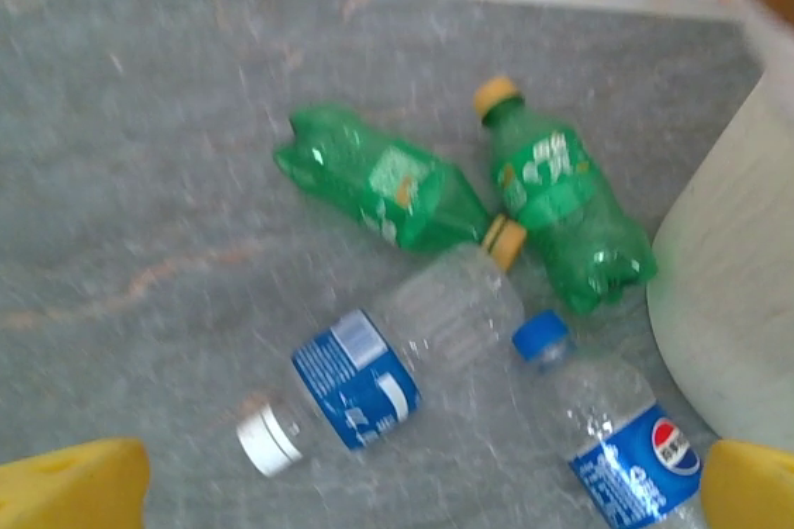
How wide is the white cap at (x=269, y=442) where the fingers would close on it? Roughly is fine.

2 cm

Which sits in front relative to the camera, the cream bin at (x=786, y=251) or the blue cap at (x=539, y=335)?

The cream bin

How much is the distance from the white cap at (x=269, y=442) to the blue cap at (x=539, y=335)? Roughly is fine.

15 cm

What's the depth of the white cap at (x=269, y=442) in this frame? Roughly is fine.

27 cm

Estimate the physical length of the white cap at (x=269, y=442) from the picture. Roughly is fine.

3 cm

